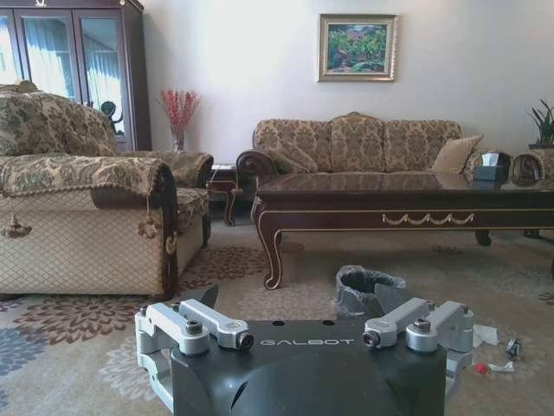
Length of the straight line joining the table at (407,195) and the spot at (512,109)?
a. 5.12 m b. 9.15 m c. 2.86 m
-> c.
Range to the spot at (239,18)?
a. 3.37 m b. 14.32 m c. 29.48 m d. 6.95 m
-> a.
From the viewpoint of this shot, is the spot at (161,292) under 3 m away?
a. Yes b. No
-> a.
